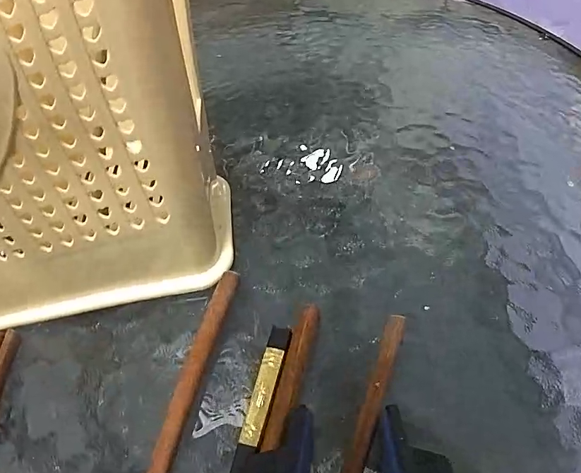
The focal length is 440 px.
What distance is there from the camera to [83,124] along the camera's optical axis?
10.5 centimetres

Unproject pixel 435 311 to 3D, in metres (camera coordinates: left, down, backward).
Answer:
(-0.052, 0.026, -0.148)

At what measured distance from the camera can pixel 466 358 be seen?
0.440ft

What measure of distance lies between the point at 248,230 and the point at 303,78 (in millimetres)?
134

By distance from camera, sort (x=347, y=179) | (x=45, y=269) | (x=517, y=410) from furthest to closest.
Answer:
(x=347, y=179)
(x=45, y=269)
(x=517, y=410)

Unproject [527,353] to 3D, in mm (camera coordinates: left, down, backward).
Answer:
(-83, 39, -132)

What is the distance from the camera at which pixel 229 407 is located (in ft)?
0.432

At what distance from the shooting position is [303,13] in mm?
362

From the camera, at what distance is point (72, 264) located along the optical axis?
14.6 centimetres

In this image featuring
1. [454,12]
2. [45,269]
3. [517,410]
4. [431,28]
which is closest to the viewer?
[517,410]

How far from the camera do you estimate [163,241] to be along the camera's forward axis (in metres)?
0.145

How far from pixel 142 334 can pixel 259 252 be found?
0.183ft

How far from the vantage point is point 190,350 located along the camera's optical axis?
0.142 m

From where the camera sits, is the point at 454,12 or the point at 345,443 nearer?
the point at 345,443

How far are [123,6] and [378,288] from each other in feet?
0.409

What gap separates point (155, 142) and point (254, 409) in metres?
0.082

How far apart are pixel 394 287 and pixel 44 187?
12.5 cm

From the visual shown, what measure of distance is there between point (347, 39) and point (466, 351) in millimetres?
259

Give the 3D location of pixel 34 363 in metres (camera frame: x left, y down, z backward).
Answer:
(0.106, 0.046, -0.149)

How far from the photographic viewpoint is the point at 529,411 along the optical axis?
0.119 metres

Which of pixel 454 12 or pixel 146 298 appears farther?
pixel 454 12

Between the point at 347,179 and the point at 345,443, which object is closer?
the point at 345,443

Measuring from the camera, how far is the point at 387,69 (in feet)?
0.893
